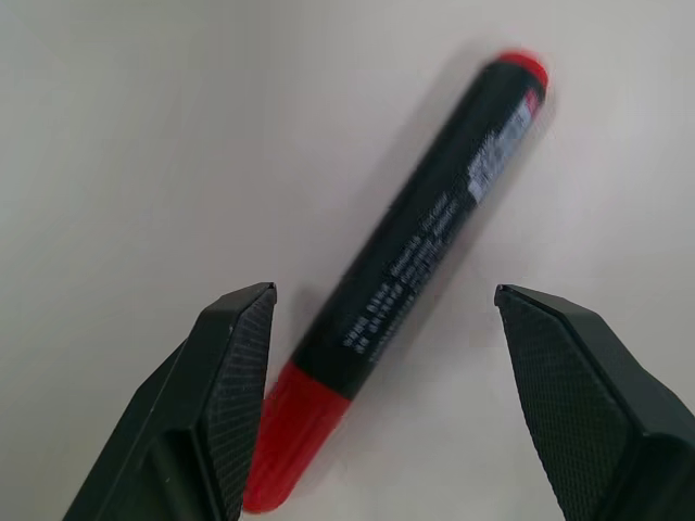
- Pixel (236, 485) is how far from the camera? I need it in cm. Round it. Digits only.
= 7
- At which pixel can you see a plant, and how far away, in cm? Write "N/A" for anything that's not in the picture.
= N/A
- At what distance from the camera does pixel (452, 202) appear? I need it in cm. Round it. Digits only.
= 11
